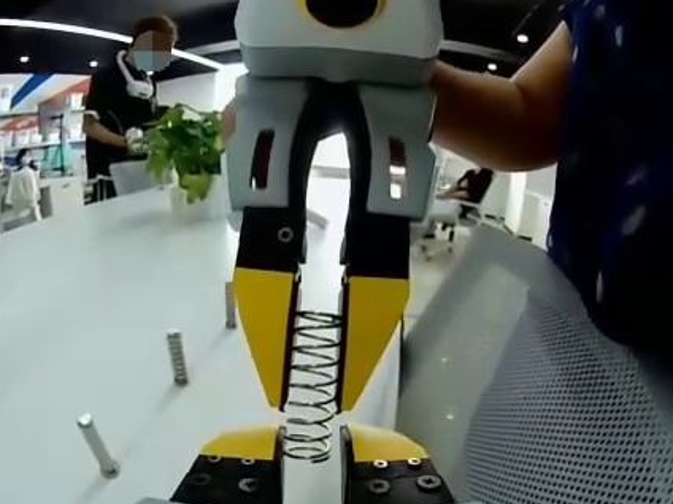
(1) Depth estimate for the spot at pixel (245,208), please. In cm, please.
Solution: Approximately 11 centimeters.
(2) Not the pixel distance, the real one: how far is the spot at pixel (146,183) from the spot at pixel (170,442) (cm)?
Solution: Approximately 143 centimeters.
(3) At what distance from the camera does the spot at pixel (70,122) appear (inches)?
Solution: Approximately 123 inches.
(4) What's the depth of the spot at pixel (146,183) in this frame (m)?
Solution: Approximately 1.34 meters.
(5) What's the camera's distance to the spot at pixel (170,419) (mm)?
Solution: Approximately 234 millimeters.
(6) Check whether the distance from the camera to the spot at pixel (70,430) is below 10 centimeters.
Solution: No.
